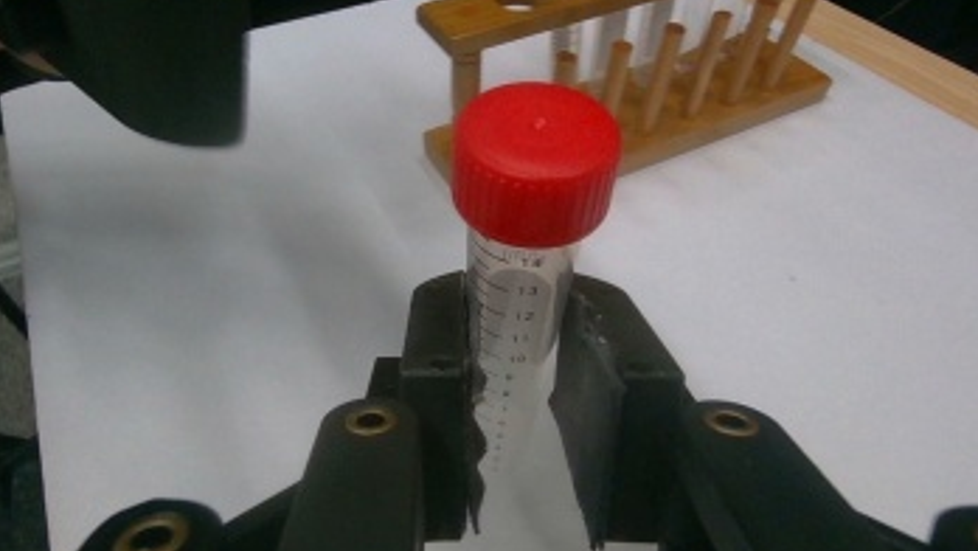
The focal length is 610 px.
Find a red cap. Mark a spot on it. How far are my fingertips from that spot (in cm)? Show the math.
Where the fingertips would meet: pixel (502, 330), depth ≈ 11.2 cm
Red cap: pixel (535, 133), depth ≈ 5.9 cm
Ahead = object depth − fingertip depth = 5.9 − 11.2 = -5.3 cm
Right of the fingertips ≈ -0.1 cm
Down from the fingertips ≈ -2.2 cm
Distance = √(ahead² + right² + down²) = √((-5.3)² + (-0.1)² + (-2.2)²) = 5.7 cm
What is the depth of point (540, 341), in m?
0.087
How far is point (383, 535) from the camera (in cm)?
5.4
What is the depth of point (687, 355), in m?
0.256
